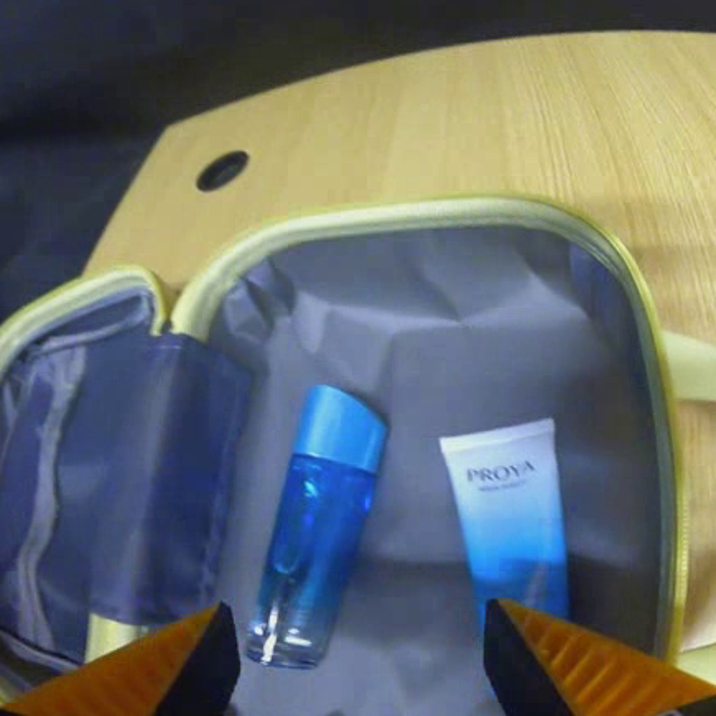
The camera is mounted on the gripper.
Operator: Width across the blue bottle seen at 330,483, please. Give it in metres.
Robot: 0.039
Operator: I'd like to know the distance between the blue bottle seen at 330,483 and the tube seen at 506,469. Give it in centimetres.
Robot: 7.8
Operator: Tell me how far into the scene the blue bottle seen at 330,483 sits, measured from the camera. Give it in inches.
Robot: 9.3
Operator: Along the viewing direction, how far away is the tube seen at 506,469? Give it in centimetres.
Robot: 21.8
